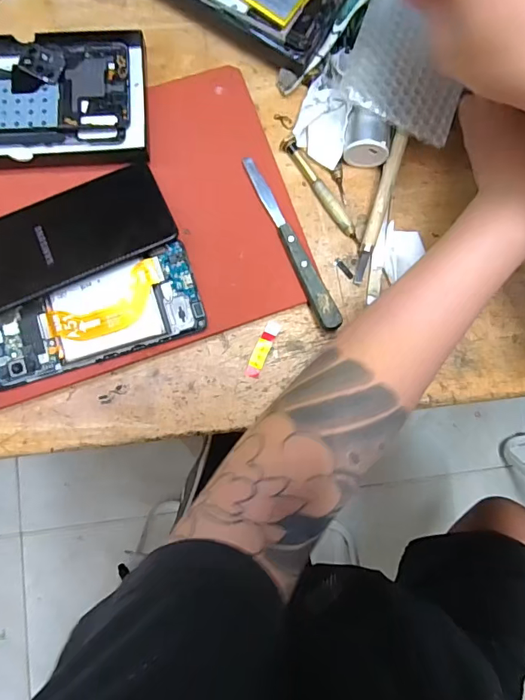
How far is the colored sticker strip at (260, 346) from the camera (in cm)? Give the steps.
Edges: (275, 321), (249, 377)
True size across the line of sight: about 4.5 cm
Size in the image = sqrt((275 - 249)^2 + (377 - 321)^2) = 62 px
Focal length: about 470 px
Depth = focal length * true size / size in the image = 470 * 4.5 / 62 = 34.1 cm
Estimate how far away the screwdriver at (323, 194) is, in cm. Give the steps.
Edges: (284, 139), (355, 240)
True size across the line of sight: about 9.5 cm
Size in the image = sqrt((355 - 284)^2 + (240 - 139)^2) = 123 px
Depth = focal length * true size / size in the image = 470 * 9.5 / 123 = 36.3 cm
